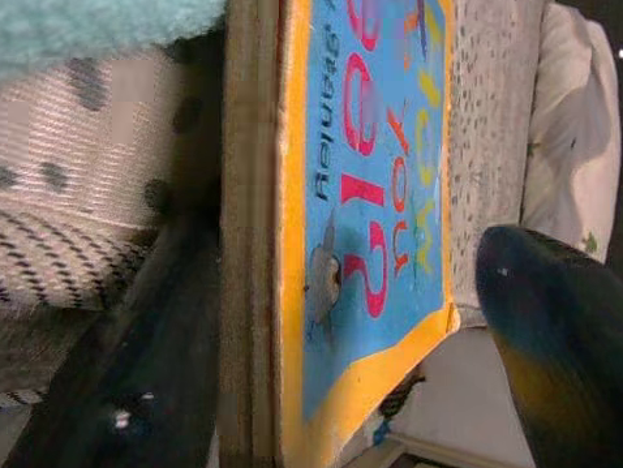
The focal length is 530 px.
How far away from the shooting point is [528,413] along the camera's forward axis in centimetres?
8.2

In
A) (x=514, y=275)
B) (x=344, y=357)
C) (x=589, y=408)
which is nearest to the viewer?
(x=589, y=408)

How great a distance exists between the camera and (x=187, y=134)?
0.322 feet

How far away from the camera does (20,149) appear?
7.2 centimetres

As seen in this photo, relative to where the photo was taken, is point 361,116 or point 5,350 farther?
point 361,116

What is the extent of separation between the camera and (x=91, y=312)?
89 mm

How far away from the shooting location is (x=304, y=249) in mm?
86

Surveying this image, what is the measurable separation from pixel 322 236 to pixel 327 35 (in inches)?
1.38

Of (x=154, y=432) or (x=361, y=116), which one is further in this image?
(x=361, y=116)

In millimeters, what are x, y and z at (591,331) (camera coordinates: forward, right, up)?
(68, 36, -13)

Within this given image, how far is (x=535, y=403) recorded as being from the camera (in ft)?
0.259

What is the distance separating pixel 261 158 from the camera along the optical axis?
79 mm

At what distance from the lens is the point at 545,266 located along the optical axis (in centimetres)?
8.1

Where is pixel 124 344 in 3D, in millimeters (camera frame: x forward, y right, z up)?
(68, -24, -14)

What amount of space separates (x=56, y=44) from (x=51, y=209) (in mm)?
24

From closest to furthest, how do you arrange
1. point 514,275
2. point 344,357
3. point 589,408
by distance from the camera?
point 589,408, point 514,275, point 344,357

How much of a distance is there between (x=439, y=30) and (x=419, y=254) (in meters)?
0.097

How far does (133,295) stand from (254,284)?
17mm

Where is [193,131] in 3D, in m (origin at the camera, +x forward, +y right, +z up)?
(0.099, -0.022, 0.019)

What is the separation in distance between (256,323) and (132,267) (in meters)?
0.028

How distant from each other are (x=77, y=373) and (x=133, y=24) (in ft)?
0.146

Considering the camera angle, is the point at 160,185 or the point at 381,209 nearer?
the point at 160,185

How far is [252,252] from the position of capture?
78 mm
